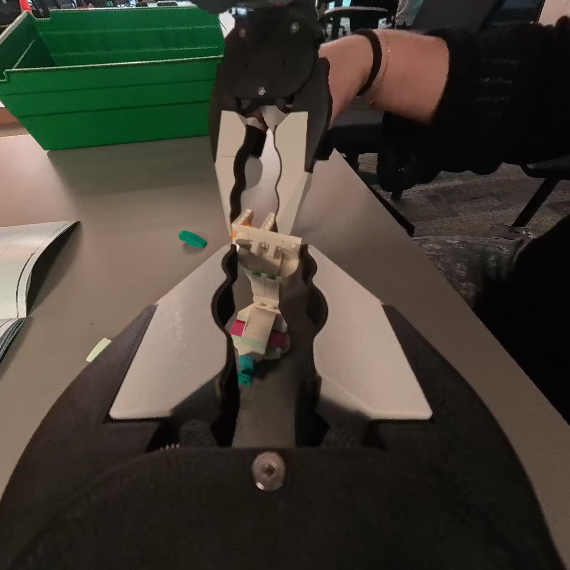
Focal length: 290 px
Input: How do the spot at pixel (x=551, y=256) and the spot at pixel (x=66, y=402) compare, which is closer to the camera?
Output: spot at pixel (x=66, y=402)
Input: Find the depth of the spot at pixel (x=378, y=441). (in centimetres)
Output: 6.5
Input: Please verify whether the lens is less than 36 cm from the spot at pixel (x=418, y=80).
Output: Yes.
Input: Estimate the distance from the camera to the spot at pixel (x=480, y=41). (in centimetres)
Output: 25.1
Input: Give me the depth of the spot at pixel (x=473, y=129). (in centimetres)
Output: 27.9
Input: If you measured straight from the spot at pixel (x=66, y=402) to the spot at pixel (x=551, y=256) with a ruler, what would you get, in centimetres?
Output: 38.6
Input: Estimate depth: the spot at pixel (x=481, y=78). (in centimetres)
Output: 25.6
